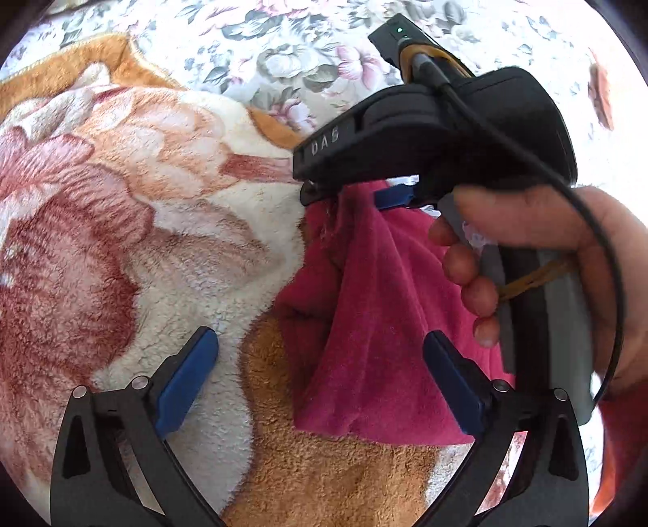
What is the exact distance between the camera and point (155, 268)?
0.105m

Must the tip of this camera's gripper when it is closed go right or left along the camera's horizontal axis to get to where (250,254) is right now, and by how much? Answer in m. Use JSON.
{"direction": "left", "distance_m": 0.041}

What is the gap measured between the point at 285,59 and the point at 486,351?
0.364 metres

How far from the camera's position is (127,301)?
8.9cm

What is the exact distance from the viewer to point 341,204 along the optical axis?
14.2 centimetres

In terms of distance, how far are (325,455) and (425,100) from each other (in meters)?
0.159

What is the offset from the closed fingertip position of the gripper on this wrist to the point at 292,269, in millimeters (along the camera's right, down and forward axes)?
(-18, -32, 24)

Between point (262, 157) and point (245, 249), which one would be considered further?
point (262, 157)

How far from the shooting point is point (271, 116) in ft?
0.787

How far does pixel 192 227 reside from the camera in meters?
0.129

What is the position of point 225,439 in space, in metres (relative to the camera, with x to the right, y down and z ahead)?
(-0.041, 0.074, 0.082)

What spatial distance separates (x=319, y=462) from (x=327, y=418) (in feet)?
0.098

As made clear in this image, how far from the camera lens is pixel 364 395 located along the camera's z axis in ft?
0.347

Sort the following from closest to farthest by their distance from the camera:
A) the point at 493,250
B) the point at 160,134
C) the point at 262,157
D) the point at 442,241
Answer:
the point at 493,250
the point at 442,241
the point at 160,134
the point at 262,157

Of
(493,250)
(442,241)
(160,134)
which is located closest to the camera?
(493,250)

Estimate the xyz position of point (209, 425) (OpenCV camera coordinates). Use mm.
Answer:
(-47, 68, 82)

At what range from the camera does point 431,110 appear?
6.7 cm

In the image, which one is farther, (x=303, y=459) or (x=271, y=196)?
(x=271, y=196)

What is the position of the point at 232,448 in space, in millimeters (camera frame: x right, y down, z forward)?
(-38, 79, 81)

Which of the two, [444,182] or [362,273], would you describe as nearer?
[444,182]

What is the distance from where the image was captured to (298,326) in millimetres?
123

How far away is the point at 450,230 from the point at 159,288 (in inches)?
5.51

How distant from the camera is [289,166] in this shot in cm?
22.4

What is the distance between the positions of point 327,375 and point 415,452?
97 mm

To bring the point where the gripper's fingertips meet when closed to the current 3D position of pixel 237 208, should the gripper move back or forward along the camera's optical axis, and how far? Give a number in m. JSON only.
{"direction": "forward", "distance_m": 0.026}

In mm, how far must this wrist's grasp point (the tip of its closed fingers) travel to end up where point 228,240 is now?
74

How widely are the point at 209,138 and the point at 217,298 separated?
14.8 cm
